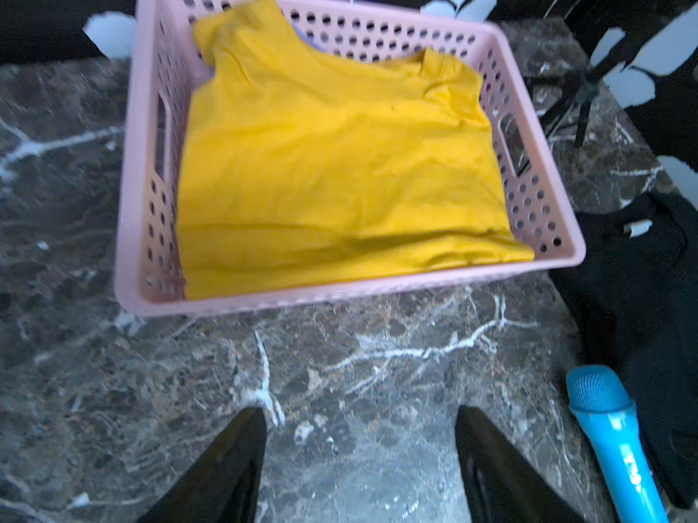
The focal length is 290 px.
[INFO] the folded mustard yellow t-shirt at [338, 171] depth (from camera): 25.2 centimetres
[INFO] the surface at [360, 322] depth from viewpoint: 27.1 centimetres
[INFO] nearer of the surface at [149, 100] and the surface at [533, 405]: The surface at [149, 100]
[INFO] 3D distance between the surface at [360, 322] and the folded mustard yellow t-shirt at [338, 171]: 12.8 centimetres
[INFO] depth to the surface at [502, 201]: 27.1 centimetres
[INFO] true distance the surface at [533, 405] to the surface at [372, 256]: 22.2 centimetres
